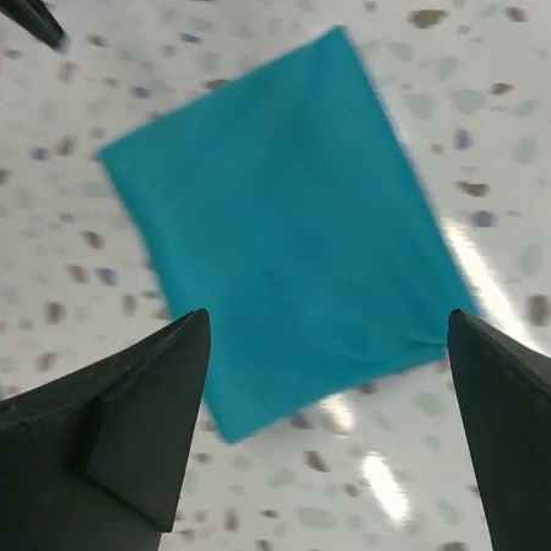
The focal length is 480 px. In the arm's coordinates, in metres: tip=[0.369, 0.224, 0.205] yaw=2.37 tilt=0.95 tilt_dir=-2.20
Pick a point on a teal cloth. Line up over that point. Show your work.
Teal cloth: pixel (271, 195)
Going straight down, the gripper lands at: (379, 305)
Error right in the image ~ -0.077 m
Error up in the image ~ 0.078 m
Image right, in the arm's axes = (cos(yaw), sin(yaw)) = (cos(2.37), sin(2.37)) = (-0.717, 0.697)
Image up, in the arm's axes = (-sin(yaw), cos(yaw)) = (-0.697, -0.717)
Move = error right * image right + error up * image up = -0.077 * (-0.717, 0.697) + 0.078 * (-0.697, -0.717) = (0.001, -0.110) m
New position = tip + move = (0.369, 0.224) + (0.001, -0.110) = (0.370, 0.114) m
Distance to move = sqrt(0.001**2 + (-0.110)**2) = 0.110 m
Lined up to begin with (within 0.02 m)? 0.110 >= 0.02, so no
